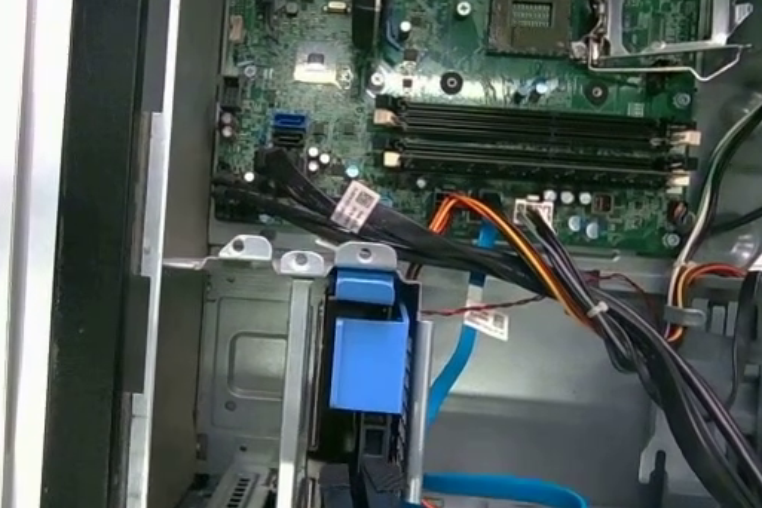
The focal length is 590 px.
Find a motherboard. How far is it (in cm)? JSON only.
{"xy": [487, 36], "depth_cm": 30.4}
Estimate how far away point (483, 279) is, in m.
0.26
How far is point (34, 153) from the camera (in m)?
0.33
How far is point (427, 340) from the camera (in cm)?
17.7
